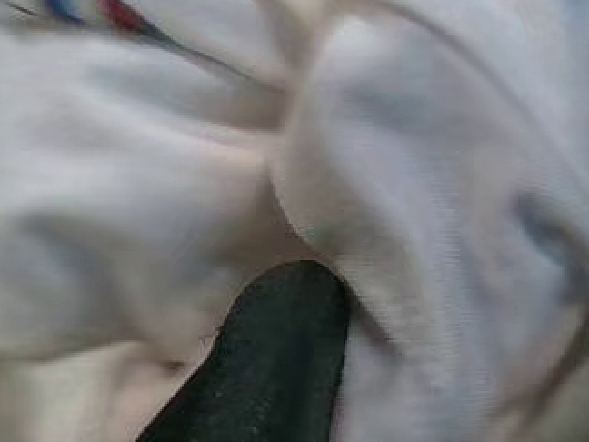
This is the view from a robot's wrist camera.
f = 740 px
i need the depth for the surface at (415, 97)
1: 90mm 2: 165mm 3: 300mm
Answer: 1: 90mm
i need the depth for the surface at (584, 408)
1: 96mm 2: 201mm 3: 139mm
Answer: 1: 96mm
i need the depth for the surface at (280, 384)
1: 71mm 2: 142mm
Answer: 1: 71mm
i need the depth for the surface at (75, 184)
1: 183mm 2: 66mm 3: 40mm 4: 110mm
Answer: 4: 110mm
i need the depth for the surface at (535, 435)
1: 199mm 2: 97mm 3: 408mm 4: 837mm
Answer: 2: 97mm
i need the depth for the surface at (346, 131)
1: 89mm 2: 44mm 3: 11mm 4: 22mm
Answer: 1: 89mm
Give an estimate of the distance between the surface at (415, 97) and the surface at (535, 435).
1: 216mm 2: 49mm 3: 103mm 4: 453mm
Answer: 2: 49mm
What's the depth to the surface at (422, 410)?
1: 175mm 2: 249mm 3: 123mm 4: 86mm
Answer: 4: 86mm
